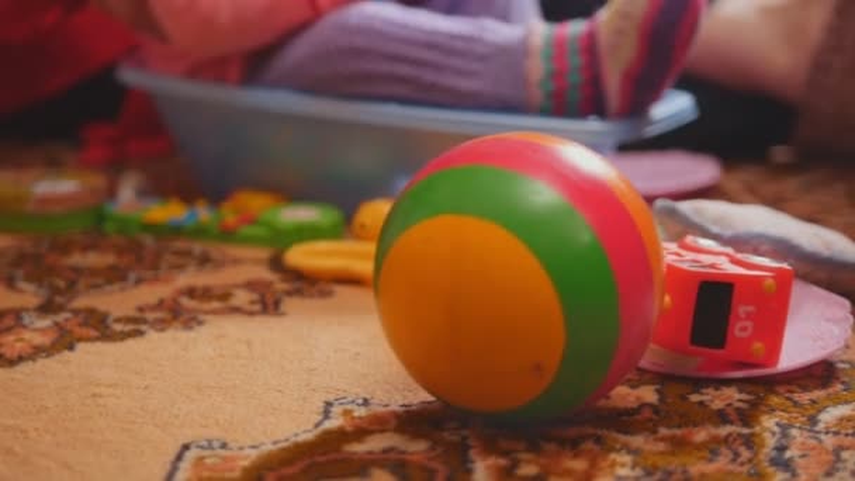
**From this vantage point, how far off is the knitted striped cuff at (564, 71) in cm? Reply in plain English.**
Somewhere near 111.3 centimeters.

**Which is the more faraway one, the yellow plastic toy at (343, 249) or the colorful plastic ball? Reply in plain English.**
The yellow plastic toy, it's more distant.

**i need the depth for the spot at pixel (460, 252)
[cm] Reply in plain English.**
The depth is 76.5 centimeters.

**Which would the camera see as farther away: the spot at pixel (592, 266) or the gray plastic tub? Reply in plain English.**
the gray plastic tub

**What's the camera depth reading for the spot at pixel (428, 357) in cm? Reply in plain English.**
About 78.3 centimeters.

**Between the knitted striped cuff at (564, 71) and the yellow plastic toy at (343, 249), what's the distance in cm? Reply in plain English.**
Roughly 22.2 centimeters in a straight line.

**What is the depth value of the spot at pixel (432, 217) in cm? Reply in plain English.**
Close to 77.5 centimeters.

